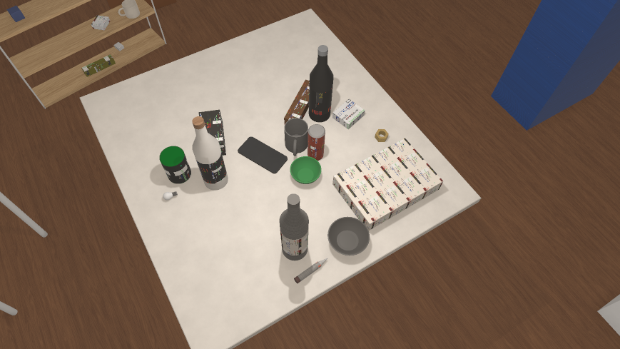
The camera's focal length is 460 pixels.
Not the pixel distance, the real one: how far is the marker at [309, 270] from the point at [277, 26]? No need to be exact.
=> 103 centimetres
the camera and the marker at [309, 270] less than 90 centimetres apart?
=> no
Estimate depth: the point at [372, 297]. No need to be exact.
=> 212 centimetres
